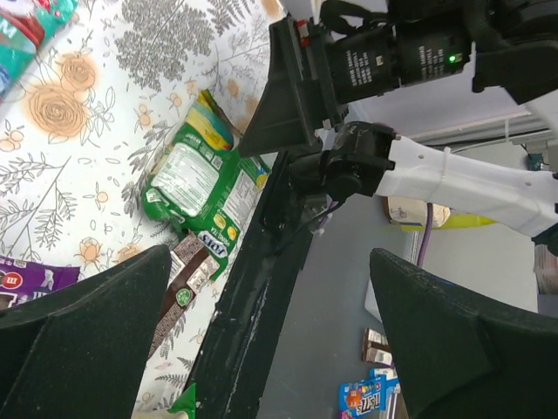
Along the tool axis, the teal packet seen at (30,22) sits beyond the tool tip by 18.5cm.
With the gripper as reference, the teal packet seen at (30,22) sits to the left.
